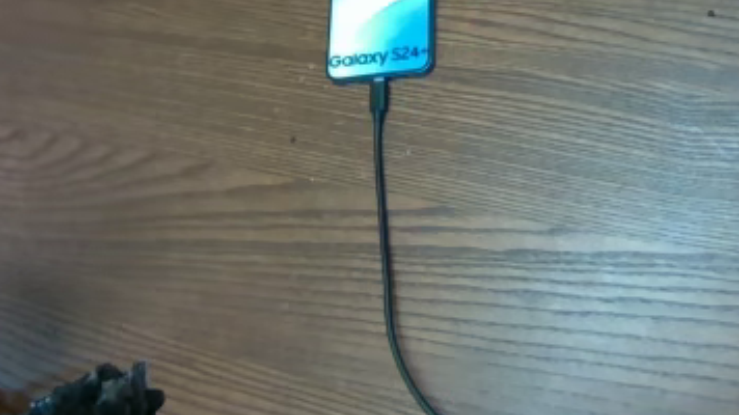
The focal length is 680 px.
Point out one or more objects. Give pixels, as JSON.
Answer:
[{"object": "thin black cable", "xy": [380, 229]}]

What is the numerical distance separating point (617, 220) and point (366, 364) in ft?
0.572

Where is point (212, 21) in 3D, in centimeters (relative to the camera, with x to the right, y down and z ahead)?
(-11.4, -13.9, 51.7)

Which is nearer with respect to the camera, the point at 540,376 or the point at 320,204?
the point at 540,376

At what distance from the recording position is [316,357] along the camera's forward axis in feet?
1.434

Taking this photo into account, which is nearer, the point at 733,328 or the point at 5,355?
the point at 733,328

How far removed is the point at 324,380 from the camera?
1.418ft

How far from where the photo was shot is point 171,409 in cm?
47.4

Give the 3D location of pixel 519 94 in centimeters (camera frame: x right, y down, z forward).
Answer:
(9.4, -7.1, 41.0)

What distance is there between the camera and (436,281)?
0.413 m

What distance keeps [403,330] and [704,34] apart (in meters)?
0.255

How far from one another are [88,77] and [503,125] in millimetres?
334

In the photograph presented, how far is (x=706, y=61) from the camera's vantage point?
1.201 feet

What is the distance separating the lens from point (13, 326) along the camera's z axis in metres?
0.540

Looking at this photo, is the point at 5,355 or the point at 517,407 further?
the point at 5,355

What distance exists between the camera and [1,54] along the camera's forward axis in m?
0.599

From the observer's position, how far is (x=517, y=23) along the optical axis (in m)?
0.418

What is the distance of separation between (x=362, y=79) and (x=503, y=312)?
179 millimetres
